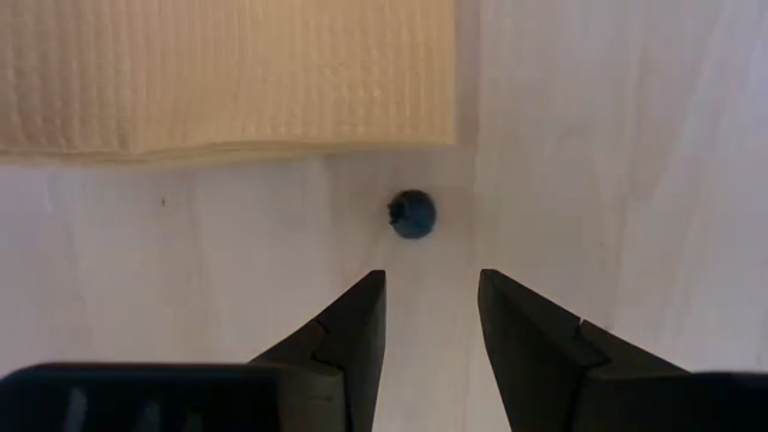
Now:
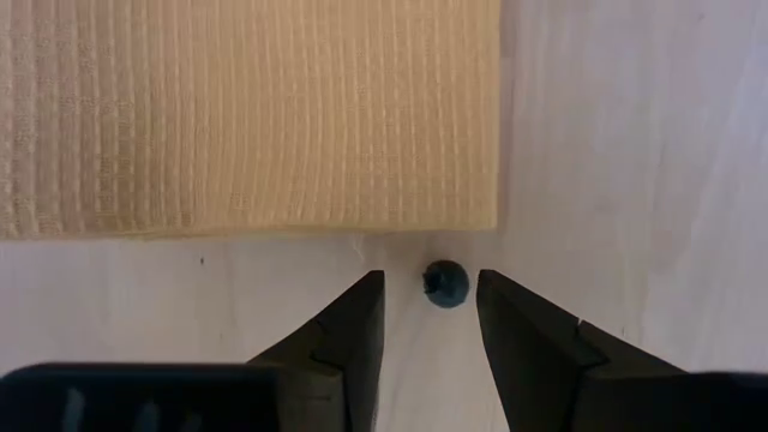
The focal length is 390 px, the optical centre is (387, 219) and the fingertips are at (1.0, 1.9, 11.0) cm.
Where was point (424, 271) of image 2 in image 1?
[389, 201]
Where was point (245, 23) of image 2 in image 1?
out of view
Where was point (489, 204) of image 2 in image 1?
[443, 113]
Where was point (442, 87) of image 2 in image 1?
out of view
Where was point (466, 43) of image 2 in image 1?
out of view
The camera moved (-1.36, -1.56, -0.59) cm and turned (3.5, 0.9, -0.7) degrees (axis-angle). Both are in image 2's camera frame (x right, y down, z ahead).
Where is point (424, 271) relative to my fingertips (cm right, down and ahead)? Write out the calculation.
In image 1: (389, 201)
Lens distortion: small
With the camera's turn undone = (389, 201) rotated by (-3.5, -0.9, 0.7) degrees = (383, 225)
Shift in y = 225 − 271 = -46 px
Pixels from centre = 225 − 219 = 6 px
Depth = (focal length × move down − pixels from centre × move ahead) ÷ shift = (390 × (-1.56) − 6 × (-0.59)) ÷ (-46) = (-608.4 − (-3.54)) ÷ (-46) = -604.86 ÷ (-46) = 13.1 cm
Right of the camera = (x − centre x) × depth ÷ focal length = (424 − 387) × 13.1 ÷ 390 = 1.2 cm
Down from the camera = (y − centre y) × depth ÷ focal length = (271 − 219) × 13.1 ÷ 390 = 1.7 cm
Offset = (right, down, depth) − fingertips = (1.2, 1.7, 13.1) − (1.0, 1.9, 11.0) = (0.2, -0.2, 2.1) cm
Would the fingertips close on that exact spot? no
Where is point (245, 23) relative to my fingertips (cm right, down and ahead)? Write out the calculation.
In image 1: out of view, so can't triangulate
Depth ≈ 10.1 cm
Right of the camera = (x − centre x) × depth ÷ focal length = (245 − 387) × 10.1 ÷ 390 = -3.7 cm
Down from the camera = (y − centre y) × depth ÷ focal length = (23 − 219) × 10.1 ÷ 390 = -5.1 cm
Offset = (right, down, depth) − fingertips = (-3.7, -5.1, 10.1) − (1.0, 1.9, 11.0) = (-4.7, -7.0, -0.9) cm
Would the fingertips close on that exact spot? no
